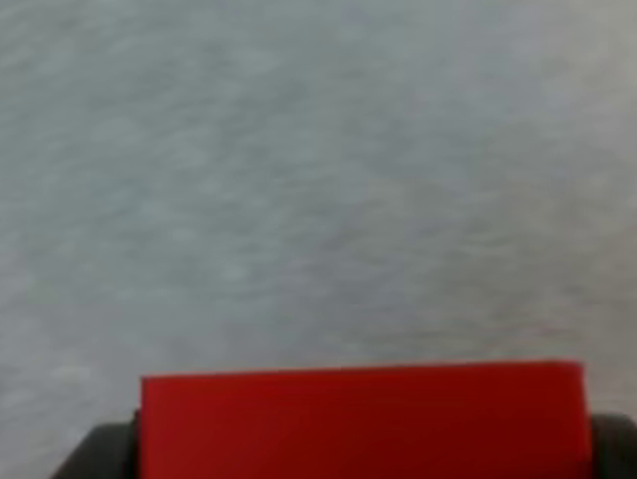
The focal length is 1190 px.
(1) Which of these is closer to the viewer: the surface at (36, 209) or the surface at (428, 440)?
Solution: Going with the surface at (428, 440).
(2) What's the depth to the surface at (632, 8)?
Solution: It's 0.373 metres away.
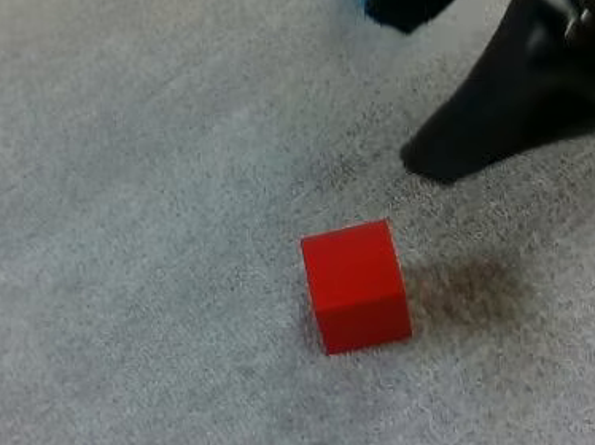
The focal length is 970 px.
(3) What's the depth to the surface at (34, 181)?
Solution: It's 0.510 metres away.
